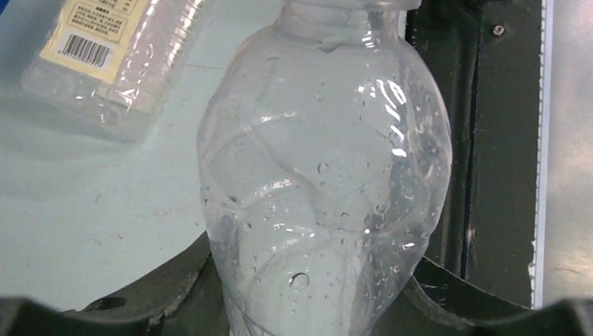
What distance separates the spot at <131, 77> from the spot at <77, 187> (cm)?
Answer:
12 cm
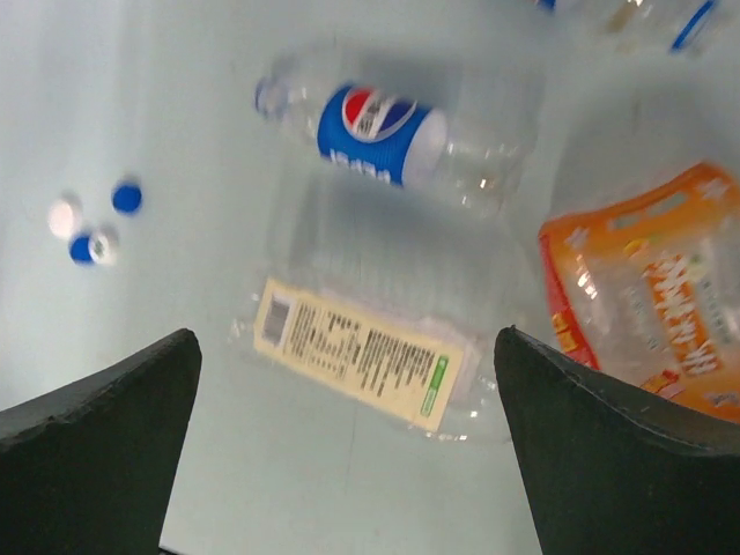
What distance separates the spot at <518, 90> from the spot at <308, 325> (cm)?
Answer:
22 cm
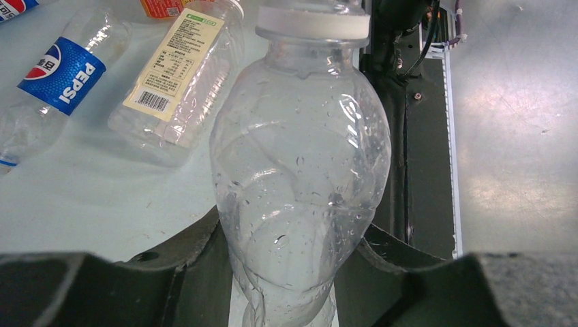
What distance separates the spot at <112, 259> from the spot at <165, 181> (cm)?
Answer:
10 cm
